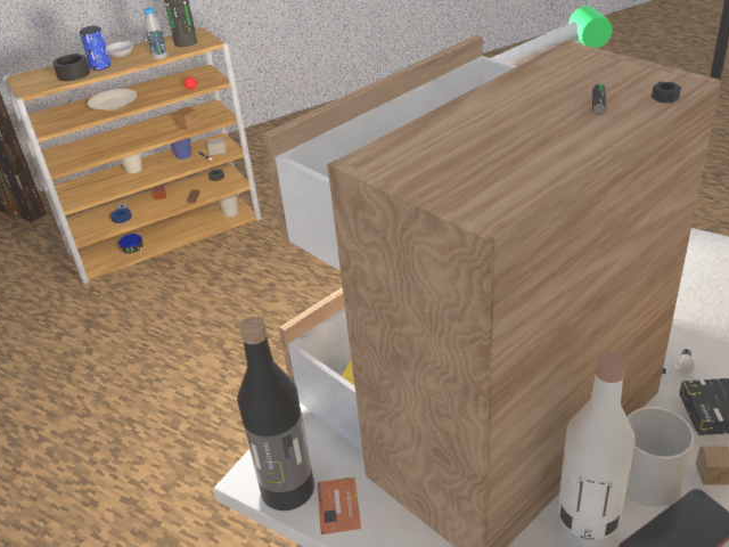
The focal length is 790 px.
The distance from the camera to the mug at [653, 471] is 39.1 inches.
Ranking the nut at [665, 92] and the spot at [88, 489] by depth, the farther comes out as the spot at [88, 489].
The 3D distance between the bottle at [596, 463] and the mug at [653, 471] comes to 6.5 inches.
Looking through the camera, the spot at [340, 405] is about 43.8 inches away.
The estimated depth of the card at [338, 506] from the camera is 42.2 inches.
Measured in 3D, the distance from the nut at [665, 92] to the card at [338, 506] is 26.2 inches.
